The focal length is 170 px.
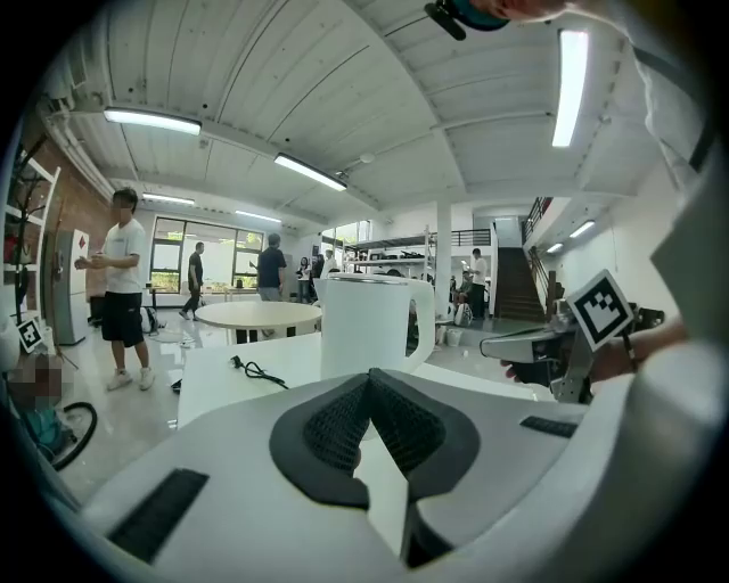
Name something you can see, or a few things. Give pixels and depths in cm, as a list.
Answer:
- kettle [366, 323]: 22.0 cm

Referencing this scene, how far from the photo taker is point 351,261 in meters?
3.634

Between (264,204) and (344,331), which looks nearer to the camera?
(344,331)

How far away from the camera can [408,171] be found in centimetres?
240.1

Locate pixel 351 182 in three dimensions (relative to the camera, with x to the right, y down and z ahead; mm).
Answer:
(-268, -1986, 2838)

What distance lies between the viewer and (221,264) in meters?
3.995

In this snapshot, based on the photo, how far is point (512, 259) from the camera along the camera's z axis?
16.386ft

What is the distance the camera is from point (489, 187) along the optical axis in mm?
2241

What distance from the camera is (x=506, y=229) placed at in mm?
5393

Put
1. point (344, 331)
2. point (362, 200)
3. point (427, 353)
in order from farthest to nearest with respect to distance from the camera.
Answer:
point (362, 200) → point (427, 353) → point (344, 331)

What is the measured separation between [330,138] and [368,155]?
56.0 cm

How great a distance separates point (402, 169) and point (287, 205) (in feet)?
9.131

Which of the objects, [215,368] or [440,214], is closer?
[215,368]

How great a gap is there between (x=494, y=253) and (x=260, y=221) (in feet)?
22.401

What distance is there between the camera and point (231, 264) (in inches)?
165.00

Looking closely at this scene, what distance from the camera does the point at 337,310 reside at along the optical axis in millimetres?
228

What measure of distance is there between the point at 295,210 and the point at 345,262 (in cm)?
189.7

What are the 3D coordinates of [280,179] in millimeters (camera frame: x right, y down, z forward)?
(-1537, -2018, 2595)
